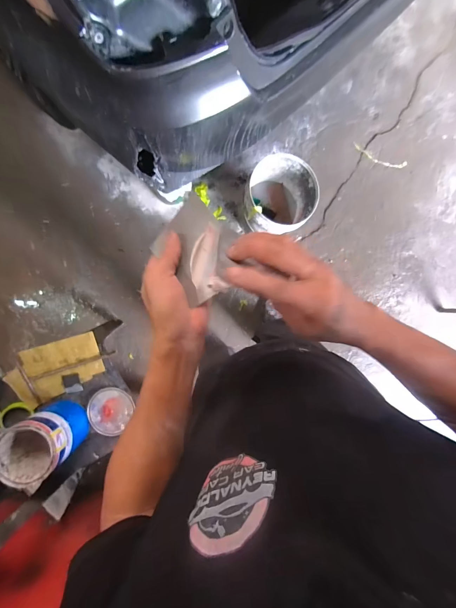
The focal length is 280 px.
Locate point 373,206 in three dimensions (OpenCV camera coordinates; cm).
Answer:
(76.0, -51.0, 144.8)

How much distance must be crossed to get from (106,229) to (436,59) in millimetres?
1919

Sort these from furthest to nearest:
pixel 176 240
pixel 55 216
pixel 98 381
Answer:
pixel 55 216
pixel 98 381
pixel 176 240

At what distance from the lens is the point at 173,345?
31.1 centimetres

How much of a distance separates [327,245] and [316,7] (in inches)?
34.57

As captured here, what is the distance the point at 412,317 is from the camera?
143.8cm

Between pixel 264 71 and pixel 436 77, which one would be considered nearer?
pixel 264 71

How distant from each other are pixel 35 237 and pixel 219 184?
2.974ft

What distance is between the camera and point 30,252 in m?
1.300

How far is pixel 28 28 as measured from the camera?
61.8cm

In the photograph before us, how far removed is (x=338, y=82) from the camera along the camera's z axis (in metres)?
1.415

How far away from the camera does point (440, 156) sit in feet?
4.964

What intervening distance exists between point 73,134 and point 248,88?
1.021 metres

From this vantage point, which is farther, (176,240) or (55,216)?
(55,216)

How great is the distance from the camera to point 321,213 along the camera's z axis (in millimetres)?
1410

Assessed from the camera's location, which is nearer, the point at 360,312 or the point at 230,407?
the point at 360,312

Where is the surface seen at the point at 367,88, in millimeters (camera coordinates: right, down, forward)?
(723, -1120, 1443)

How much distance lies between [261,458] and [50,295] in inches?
52.11

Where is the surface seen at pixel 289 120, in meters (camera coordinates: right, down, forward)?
(0.305, -0.911, 1.383)

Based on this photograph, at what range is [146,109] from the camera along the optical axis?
25.83 inches

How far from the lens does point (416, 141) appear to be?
149.8 cm

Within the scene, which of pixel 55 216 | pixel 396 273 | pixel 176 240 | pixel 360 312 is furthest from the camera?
pixel 396 273

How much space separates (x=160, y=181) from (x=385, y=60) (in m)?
1.387
